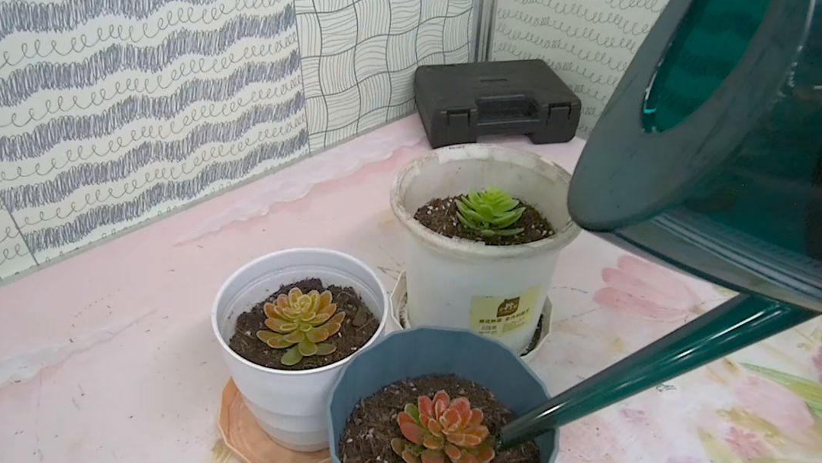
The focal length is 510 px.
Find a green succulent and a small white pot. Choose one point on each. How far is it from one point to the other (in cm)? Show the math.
Green succulent: at (488, 208), depth: about 45.9 cm
Small white pot: at (284, 396), depth: about 35.2 cm
Gap in the image plane: about 21.1 cm
Depth gap = 45.9 - 35.2 = 10.7 cm
Total distance = sqrt(gap in the image plane^2 + depth gap^2) = sqrt(21.1^2 + 10.7^2) = 23.7 cm
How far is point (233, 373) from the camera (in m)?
0.359
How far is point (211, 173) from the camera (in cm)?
74.2
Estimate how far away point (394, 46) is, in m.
0.857
